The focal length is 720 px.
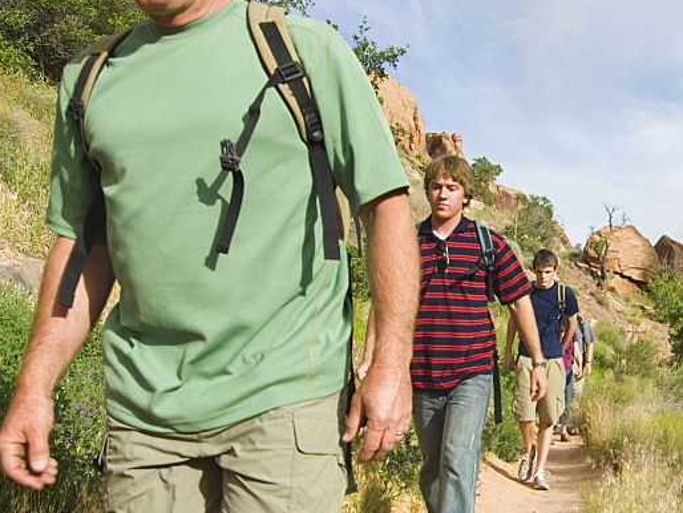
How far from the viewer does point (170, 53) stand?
1774 millimetres

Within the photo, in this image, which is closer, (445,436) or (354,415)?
(354,415)

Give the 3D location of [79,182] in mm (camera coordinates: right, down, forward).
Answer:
(-630, -176, 1911)

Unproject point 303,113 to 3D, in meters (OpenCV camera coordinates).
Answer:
(-0.08, -0.32, 1.65)

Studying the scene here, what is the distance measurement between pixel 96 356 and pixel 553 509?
3.67m

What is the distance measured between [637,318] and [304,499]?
29011mm

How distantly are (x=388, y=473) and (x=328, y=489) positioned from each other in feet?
10.5

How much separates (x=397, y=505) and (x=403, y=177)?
12.0 ft

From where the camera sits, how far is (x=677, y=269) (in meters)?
37.5

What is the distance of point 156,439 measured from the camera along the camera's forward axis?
1.66 metres

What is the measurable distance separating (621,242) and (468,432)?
36363 millimetres

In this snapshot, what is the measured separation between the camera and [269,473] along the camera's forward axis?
156 centimetres

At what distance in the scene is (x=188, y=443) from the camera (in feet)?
5.36

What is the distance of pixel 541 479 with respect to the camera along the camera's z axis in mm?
6348

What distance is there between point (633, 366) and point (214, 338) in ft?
43.1

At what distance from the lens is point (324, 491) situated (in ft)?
5.24

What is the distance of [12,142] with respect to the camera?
8705mm

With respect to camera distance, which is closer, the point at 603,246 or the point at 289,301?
the point at 289,301

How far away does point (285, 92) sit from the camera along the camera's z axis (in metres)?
1.65

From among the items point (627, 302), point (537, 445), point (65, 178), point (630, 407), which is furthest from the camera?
point (627, 302)

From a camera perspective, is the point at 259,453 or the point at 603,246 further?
the point at 603,246

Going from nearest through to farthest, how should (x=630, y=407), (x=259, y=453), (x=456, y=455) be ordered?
(x=259, y=453), (x=456, y=455), (x=630, y=407)

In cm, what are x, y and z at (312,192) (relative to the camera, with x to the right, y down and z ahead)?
(-6, -14, 169)
